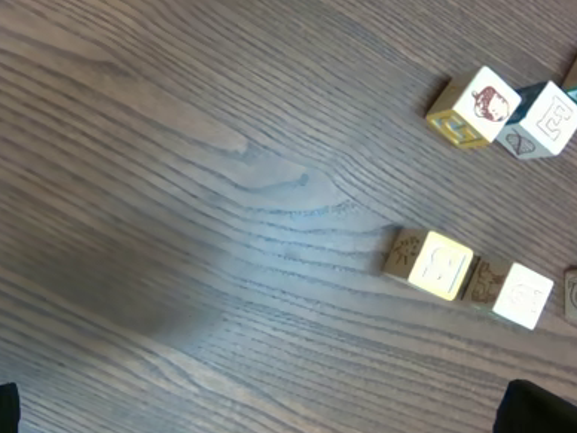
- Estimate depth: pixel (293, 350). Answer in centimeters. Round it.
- About 28 centimeters from the camera.
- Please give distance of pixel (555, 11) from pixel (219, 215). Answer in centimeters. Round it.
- Best guess: 25 centimeters.
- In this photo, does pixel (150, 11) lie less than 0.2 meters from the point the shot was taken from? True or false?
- False.
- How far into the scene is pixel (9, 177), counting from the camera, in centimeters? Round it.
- Roughly 24 centimeters from the viewpoint.
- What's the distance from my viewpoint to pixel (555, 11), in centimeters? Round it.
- About 32 centimeters from the camera.
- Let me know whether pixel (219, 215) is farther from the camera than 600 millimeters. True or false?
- False.
